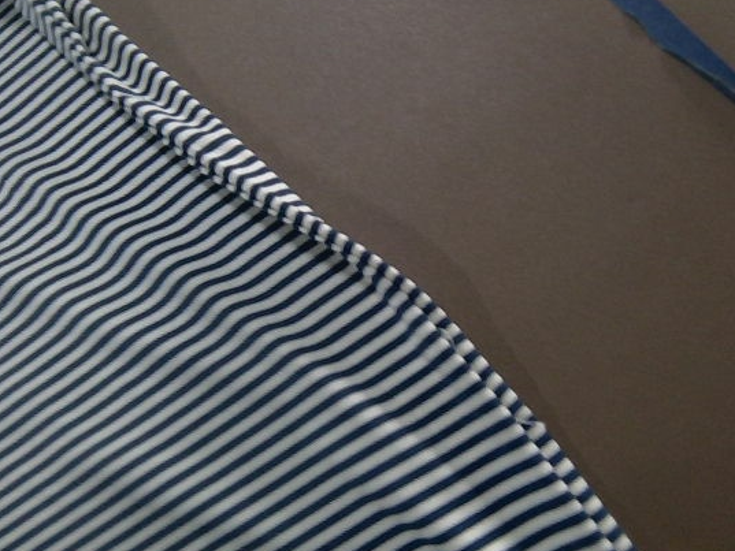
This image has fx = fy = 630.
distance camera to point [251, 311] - 22.1 cm
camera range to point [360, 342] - 20.5 cm
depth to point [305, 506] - 21.0 cm
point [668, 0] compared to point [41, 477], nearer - point [668, 0]
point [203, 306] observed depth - 23.0 cm
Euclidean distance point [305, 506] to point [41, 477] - 11.2 cm
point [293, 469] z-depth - 21.3 cm
